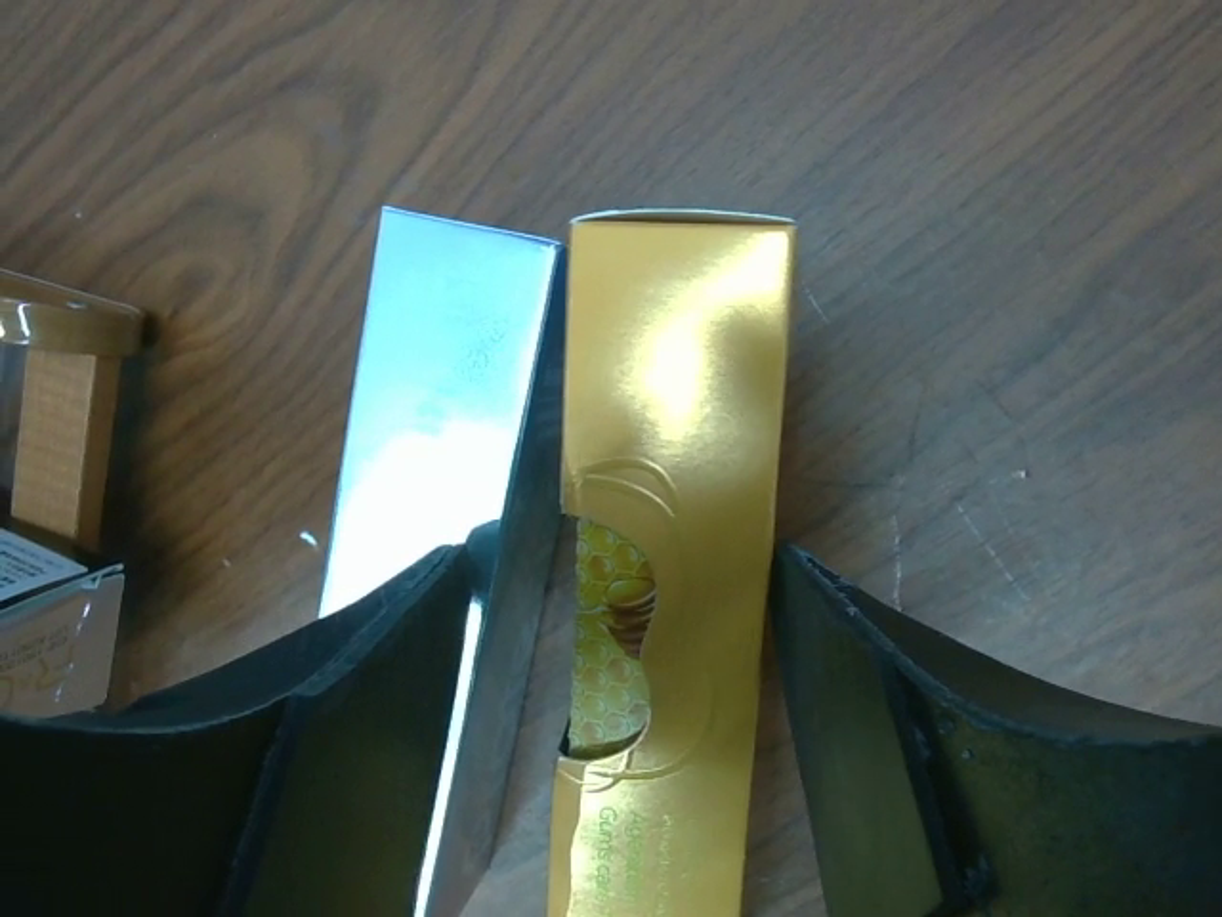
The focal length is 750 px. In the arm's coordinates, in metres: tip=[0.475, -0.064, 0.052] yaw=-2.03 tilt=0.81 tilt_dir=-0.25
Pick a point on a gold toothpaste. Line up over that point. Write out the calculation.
Gold toothpaste: pixel (678, 421)
Where the gripper would land: (619, 560)
Offset right in the picture: about 0.013 m
Offset up in the picture: about 0.028 m
Picture right, in the arm's axes = (cos(yaw), sin(yaw)) = (cos(-2.03), sin(-2.03)) = (-0.443, -0.896)
Picture up, in the arm's axes = (-sin(yaw), cos(yaw)) = (0.896, -0.443)
Move = offset right * picture right + offset up * picture up = 0.013 * (-0.443, -0.896) + 0.028 * (0.896, -0.443) = (0.019, -0.024) m
Target = tip + move = (0.475, -0.064) + (0.019, -0.024) = (0.494, -0.088) m
Length of the move = sqrt(0.019^2 + (-0.024)^2) = 0.031 m
Lined up before moving (within 0.02 m)? 0.031 >= 0.02, so no
